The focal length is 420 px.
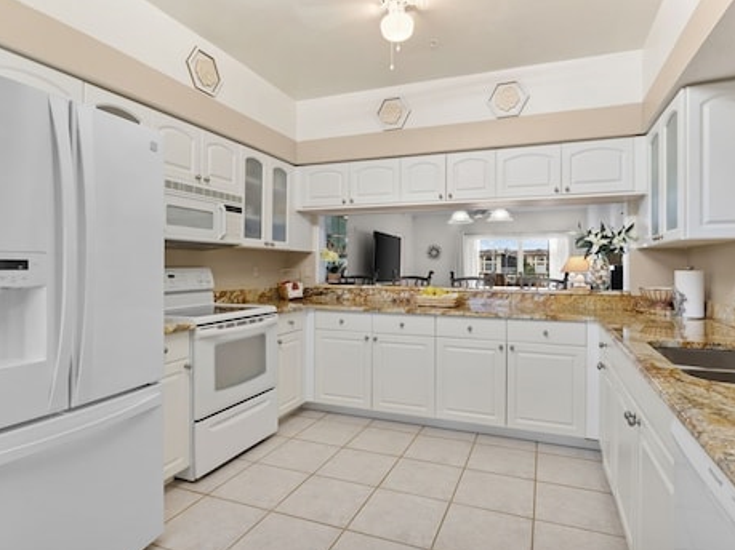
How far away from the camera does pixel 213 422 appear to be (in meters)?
2.37

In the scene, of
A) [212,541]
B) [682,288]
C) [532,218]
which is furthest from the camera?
[532,218]

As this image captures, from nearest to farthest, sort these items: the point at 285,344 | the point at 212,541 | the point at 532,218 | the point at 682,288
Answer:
1. the point at 212,541
2. the point at 682,288
3. the point at 285,344
4. the point at 532,218

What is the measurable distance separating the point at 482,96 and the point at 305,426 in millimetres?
2788

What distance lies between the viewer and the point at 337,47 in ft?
9.22

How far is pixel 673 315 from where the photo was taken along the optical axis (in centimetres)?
246

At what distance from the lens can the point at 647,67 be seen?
262 centimetres

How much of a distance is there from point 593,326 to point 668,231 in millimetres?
712

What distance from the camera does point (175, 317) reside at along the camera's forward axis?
2.34m

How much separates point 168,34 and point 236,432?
94.5 inches

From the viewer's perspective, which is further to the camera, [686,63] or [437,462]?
[437,462]

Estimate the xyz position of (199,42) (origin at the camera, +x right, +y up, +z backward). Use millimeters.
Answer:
(-1079, 1501, -2739)

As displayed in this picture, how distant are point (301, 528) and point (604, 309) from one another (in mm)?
2409

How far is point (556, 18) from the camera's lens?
2435 millimetres

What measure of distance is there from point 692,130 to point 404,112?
6.45 ft

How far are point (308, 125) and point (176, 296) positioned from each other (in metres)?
1.89

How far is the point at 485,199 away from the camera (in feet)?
10.2

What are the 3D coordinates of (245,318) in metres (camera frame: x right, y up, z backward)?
(-0.73, -0.27, -2.59)

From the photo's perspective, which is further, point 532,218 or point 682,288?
point 532,218

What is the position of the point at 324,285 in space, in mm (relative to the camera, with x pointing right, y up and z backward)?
(-390, -94, -3878)

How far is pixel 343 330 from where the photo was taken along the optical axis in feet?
10.7

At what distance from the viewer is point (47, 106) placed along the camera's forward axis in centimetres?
133
